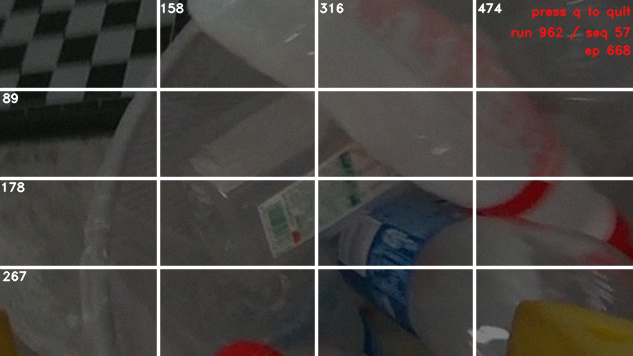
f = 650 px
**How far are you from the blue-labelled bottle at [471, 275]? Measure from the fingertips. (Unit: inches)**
Approx. 6.3 in

